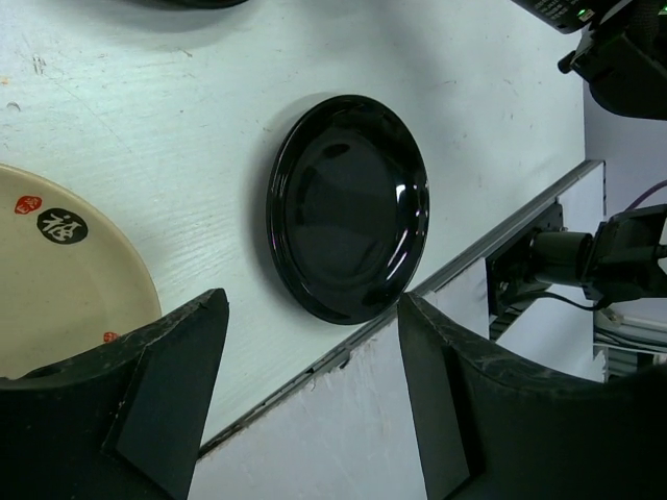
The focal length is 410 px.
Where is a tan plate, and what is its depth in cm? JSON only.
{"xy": [77, 291], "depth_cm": 17.4}
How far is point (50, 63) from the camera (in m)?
0.165
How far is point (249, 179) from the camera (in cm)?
23.2
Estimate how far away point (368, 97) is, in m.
0.262
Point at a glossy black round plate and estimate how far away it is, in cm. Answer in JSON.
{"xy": [348, 197], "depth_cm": 27.7}
